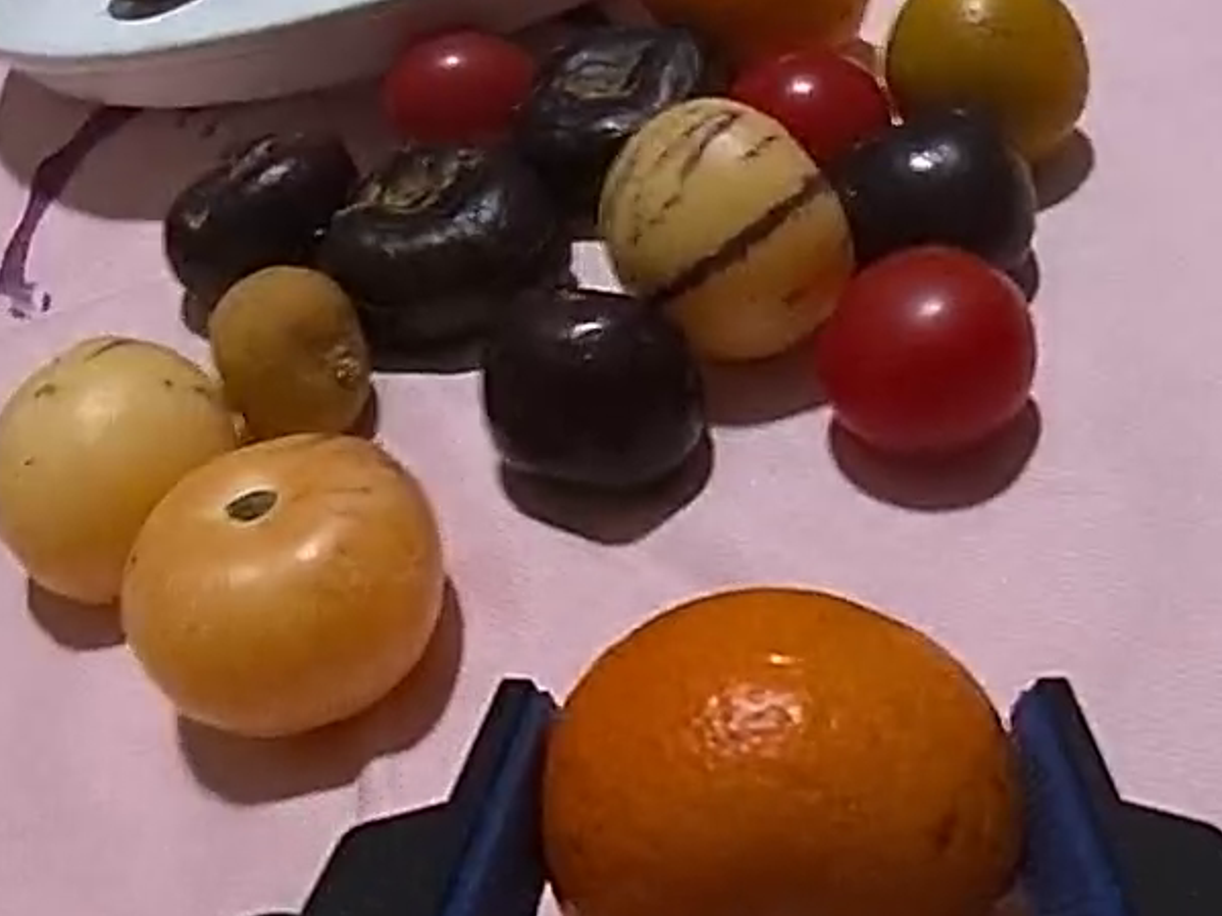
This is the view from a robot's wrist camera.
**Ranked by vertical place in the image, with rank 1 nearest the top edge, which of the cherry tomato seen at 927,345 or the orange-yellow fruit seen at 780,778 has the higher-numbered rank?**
the orange-yellow fruit

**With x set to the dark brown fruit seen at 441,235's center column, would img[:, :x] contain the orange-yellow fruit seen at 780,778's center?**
no

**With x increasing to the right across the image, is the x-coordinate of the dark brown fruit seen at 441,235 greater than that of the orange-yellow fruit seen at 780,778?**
no

